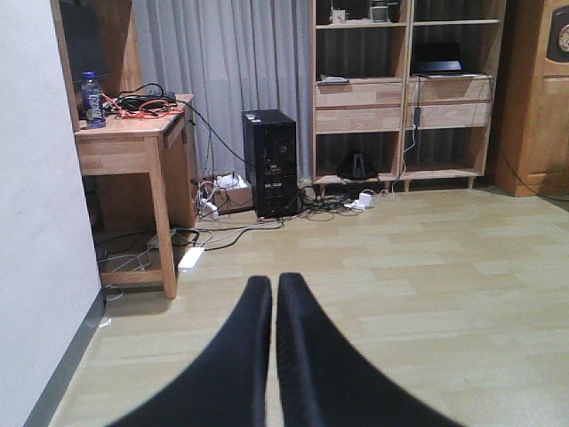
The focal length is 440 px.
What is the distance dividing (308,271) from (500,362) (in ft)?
2.84

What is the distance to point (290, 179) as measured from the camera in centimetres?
266.0

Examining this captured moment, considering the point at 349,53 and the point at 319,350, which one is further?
the point at 349,53

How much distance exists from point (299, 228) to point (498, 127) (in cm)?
162.6

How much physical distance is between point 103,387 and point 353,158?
2.13 metres

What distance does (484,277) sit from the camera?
6.521 ft

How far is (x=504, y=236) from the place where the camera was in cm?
239.1

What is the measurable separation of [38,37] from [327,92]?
180.9 centimetres

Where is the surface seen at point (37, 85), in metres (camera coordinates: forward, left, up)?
(1.331, 0.708, 0.326)

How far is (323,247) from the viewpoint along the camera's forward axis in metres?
2.32

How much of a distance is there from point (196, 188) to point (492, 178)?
2.10 metres

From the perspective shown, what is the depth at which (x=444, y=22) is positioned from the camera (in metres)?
2.89

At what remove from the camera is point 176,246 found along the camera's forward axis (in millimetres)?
2367

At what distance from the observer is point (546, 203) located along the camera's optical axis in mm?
2848

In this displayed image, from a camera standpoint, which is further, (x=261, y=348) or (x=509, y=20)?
(x=509, y=20)

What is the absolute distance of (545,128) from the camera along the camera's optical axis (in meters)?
2.82

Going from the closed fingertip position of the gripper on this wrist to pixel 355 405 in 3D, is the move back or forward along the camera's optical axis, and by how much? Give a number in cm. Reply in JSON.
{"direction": "back", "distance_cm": 5.8}

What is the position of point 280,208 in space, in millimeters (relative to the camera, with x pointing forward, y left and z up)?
(2703, -38, -85)

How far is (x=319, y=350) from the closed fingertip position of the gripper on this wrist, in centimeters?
4.2

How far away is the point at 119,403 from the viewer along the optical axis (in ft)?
4.41

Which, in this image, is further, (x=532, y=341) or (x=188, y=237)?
(x=188, y=237)

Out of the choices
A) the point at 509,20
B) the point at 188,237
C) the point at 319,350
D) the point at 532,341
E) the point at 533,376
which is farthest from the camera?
the point at 509,20

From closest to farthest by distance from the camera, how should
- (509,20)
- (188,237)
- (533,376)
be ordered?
(533,376)
(188,237)
(509,20)

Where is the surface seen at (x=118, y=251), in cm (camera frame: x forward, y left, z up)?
(234.3, 82.4, -29.9)

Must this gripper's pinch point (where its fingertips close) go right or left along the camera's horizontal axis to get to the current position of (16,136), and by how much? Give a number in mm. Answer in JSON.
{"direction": "left", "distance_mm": 690}

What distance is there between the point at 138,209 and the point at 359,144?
5.363 feet

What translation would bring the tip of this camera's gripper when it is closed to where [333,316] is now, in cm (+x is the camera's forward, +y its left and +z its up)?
(161.6, -23.4, -44.8)
